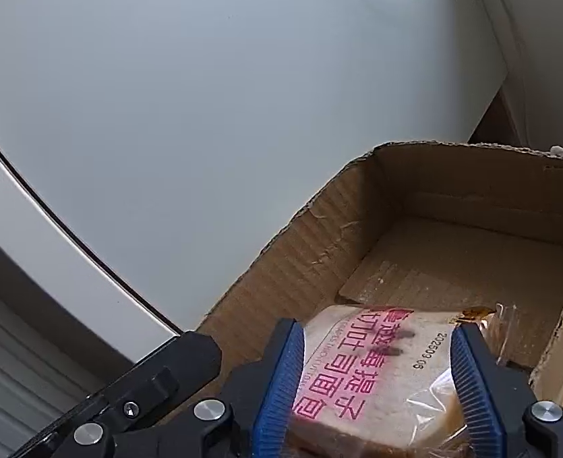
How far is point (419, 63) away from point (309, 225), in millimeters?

Approximately 308 mm.

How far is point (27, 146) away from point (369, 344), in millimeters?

Approximately 240 mm.

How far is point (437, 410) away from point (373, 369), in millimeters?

Approximately 35 mm.

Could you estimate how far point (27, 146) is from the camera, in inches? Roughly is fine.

Approximately 9 in.

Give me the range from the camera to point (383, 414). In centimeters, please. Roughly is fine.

Approximately 14 cm.

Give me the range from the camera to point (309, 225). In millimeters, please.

Approximately 262 mm.

